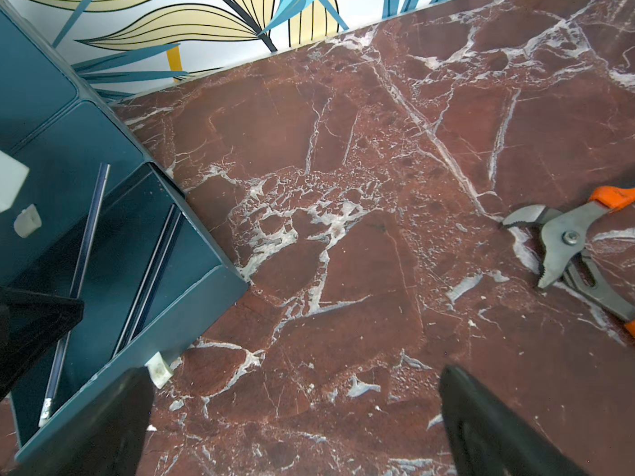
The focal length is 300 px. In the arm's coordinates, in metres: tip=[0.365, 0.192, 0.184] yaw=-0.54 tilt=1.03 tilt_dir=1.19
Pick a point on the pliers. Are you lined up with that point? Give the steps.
Pliers: pixel (571, 244)
Going straight down, the gripper lands at: (346, 398)
Offset right in the picture ≈ 0.180 m
Offset up in the picture ≈ 0.096 m
Picture right, in the arm's axes = (cos(yaw), sin(yaw)) = (cos(-0.54), sin(-0.54)) = (0.858, -0.514)
Picture up, in the arm's axes = (-sin(yaw), cos(yaw)) = (0.514, 0.858)
Move = offset right × picture right + offset up × picture up = 0.180 × (0.858, -0.514) + 0.096 × (0.514, 0.858) = (0.204, -0.010) m
Target = tip + move = (0.365, 0.192) + (0.204, -0.010) = (0.569, 0.182) m
Distance to move = √(0.204² + (-0.010)²) = 0.204 m
Lined up (within 0.02 m)? 0.204 ≥ 0.02, so no
